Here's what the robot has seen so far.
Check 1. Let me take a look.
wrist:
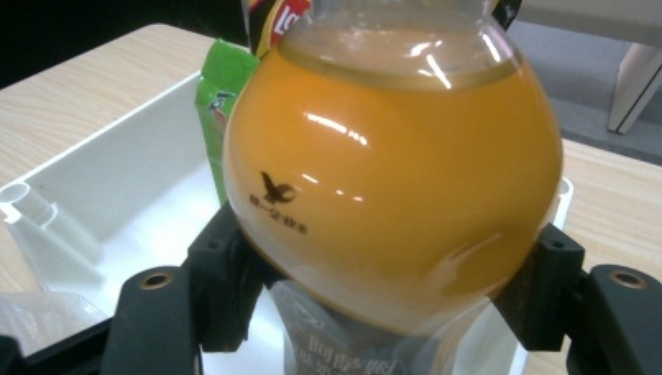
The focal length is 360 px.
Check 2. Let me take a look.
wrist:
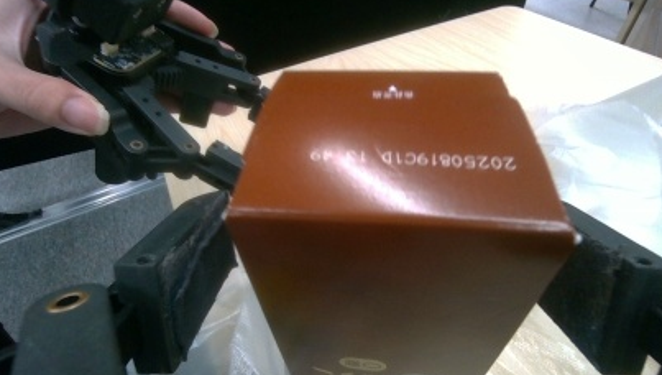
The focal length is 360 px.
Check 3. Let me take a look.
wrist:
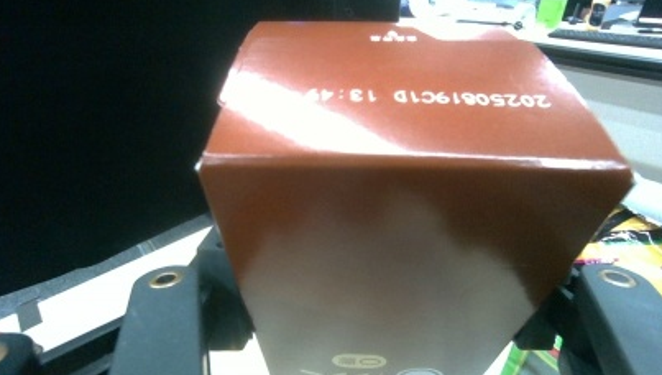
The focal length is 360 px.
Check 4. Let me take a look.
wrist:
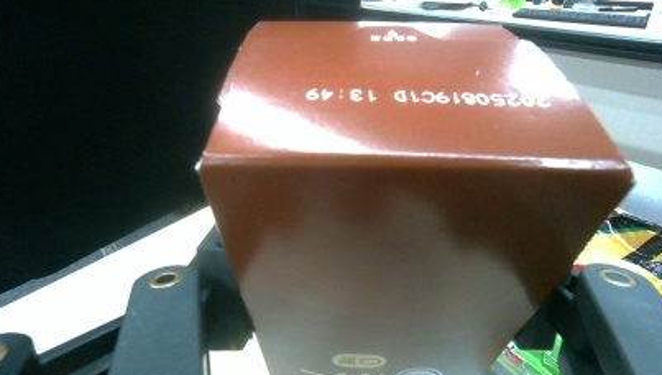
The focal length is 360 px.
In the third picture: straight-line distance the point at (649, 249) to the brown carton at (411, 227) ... 10 inches
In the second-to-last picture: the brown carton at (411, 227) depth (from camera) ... 2 inches
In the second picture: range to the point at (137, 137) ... 7 inches
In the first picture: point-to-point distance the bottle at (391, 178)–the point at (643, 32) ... 61 inches
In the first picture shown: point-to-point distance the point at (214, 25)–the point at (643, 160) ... 66 inches
